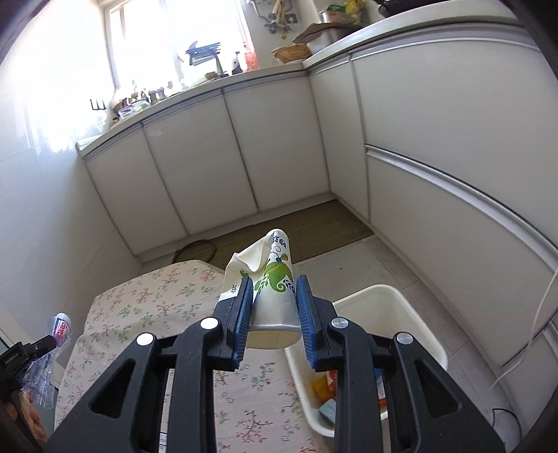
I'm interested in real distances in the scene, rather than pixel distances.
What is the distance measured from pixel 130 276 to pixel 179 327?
0.872 meters

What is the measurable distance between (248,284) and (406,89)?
0.547m

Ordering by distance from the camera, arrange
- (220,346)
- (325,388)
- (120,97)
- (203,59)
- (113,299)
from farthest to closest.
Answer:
(120,97) > (203,59) > (113,299) > (325,388) > (220,346)

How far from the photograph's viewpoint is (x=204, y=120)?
0.841m

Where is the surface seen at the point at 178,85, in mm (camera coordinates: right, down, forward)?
(-699, -1050, 1177)

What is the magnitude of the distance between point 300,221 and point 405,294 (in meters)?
0.655

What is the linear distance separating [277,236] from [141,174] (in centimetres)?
102.9

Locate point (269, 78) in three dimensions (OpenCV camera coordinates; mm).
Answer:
(-23, -691, 797)

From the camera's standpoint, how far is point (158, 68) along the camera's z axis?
3.564 feet

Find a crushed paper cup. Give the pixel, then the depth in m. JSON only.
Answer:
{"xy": [275, 275], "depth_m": 0.118}

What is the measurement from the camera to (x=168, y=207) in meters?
1.005

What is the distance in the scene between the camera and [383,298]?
360mm

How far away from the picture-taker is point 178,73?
1139 millimetres

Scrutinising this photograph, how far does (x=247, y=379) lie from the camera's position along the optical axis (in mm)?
275

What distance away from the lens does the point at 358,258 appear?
0.796m

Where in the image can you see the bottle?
(59, 328)

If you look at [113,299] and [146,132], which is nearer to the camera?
[113,299]

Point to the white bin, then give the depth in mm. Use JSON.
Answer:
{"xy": [394, 299], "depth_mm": 340}

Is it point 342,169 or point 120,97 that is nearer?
point 342,169

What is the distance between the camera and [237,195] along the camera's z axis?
1.060 meters

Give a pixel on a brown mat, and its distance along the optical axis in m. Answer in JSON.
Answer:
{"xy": [307, 229], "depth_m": 1.037}
